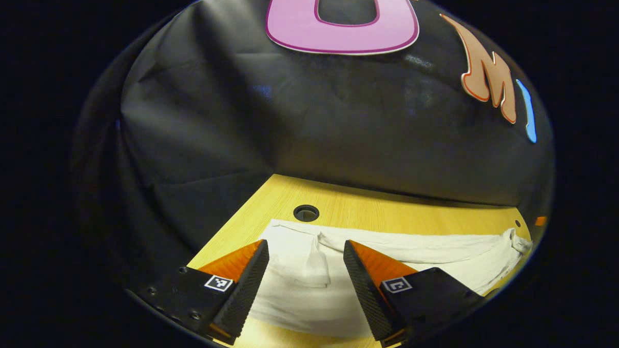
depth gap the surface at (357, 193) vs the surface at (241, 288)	28.9 cm
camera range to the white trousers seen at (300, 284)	17.6 cm
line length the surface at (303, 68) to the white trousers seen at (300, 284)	36.7 cm
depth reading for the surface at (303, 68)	21.4 cm
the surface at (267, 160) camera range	37.2 cm
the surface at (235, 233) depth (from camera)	25.6 cm
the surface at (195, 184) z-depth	34.2 cm
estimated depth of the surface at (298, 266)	20.0 cm
